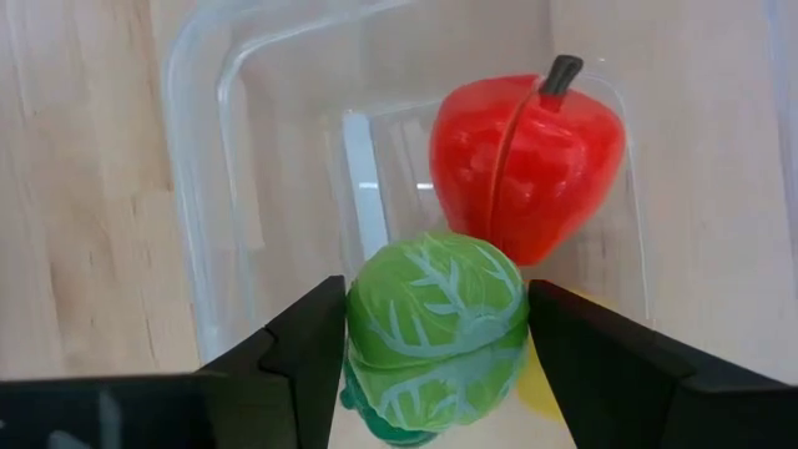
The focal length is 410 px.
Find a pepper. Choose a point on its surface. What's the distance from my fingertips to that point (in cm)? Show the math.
Where the fingertips would meet: pixel (436, 298), depth ~ 10.9 cm
Pepper: pixel (526, 165), depth ~ 10.7 cm
Ahead = object depth - fingertip depth = 10.7 - 10.9 = -0.2 cm
Right of the fingertips ~ 2.4 cm
Down from the fingertips ~ -3.5 cm
Distance = sqrt(ahead**2 + right**2 + down**2) = sqrt((-0.2)**2 + 2.4**2 + (-3.5)**2) = 4.2 cm
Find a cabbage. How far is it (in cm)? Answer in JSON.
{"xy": [435, 303], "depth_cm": 8.9}
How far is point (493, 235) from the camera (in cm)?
11.8
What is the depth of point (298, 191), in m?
0.18
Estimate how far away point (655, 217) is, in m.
0.15
